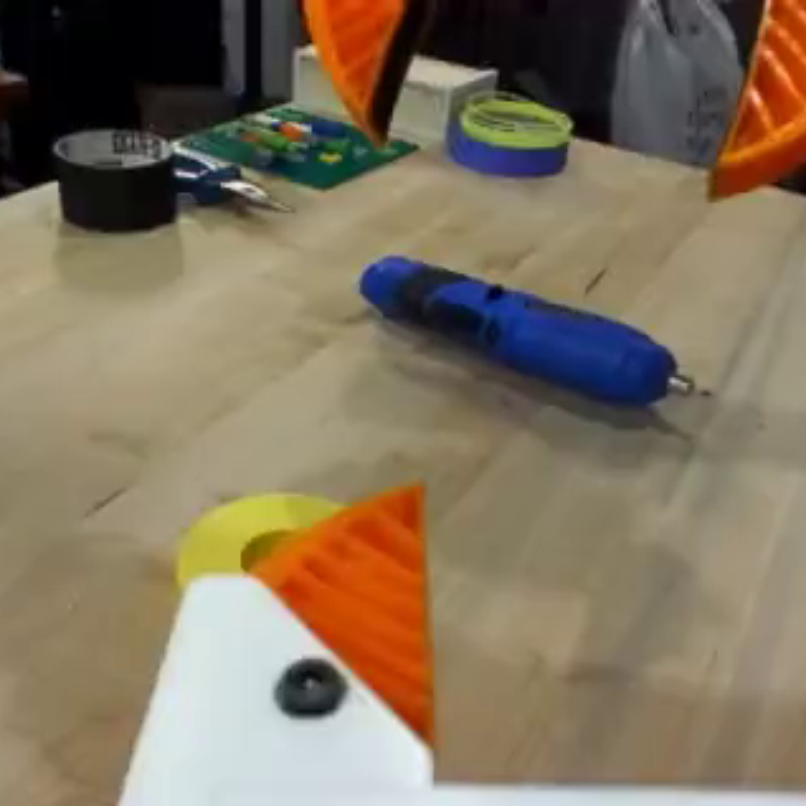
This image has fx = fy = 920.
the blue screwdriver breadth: 4.5 cm
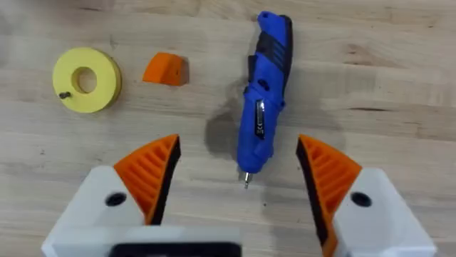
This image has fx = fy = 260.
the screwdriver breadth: 5.4 cm
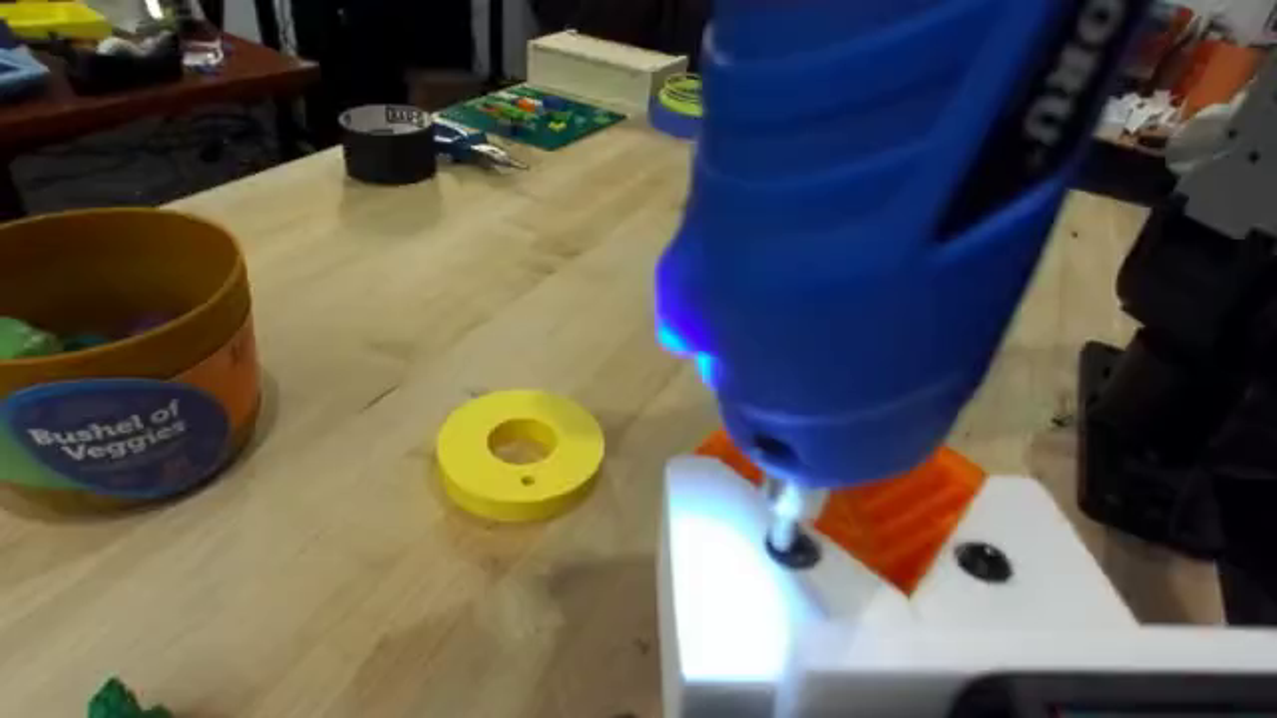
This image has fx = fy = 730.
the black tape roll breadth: 8.1 cm
